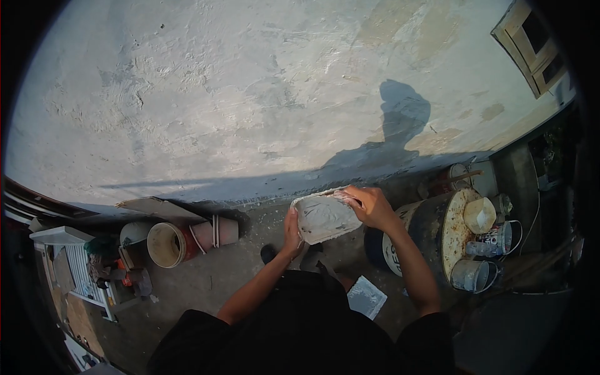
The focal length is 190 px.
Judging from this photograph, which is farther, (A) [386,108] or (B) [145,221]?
(B) [145,221]

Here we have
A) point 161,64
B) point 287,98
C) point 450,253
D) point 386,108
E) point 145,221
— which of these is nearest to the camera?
point 161,64

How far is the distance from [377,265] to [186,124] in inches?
66.55

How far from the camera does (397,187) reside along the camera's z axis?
65.40 inches

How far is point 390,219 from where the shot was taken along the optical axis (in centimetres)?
35.7

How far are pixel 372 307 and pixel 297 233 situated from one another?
0.963 metres

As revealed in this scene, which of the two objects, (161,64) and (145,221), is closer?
(161,64)

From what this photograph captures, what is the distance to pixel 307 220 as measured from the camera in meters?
0.484

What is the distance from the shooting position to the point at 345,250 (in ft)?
4.950

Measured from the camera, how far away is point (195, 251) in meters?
1.286

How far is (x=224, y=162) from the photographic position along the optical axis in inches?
25.21

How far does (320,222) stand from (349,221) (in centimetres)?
8.5

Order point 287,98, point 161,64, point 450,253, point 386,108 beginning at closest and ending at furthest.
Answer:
point 161,64 < point 287,98 < point 386,108 < point 450,253

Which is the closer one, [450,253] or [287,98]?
[287,98]

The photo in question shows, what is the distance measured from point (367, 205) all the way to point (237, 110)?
345 mm

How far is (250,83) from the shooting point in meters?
0.315

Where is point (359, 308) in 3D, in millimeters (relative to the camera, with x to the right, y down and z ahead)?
(377, 744, 968)

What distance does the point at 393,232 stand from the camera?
0.346 m

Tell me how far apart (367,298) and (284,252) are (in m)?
0.883

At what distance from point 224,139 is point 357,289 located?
104.3 centimetres

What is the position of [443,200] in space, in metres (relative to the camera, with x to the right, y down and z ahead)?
(0.760, 0.065, 0.785)

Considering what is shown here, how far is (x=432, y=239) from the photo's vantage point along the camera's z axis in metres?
0.727

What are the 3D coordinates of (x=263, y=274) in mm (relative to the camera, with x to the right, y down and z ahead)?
(-79, 197, 402)
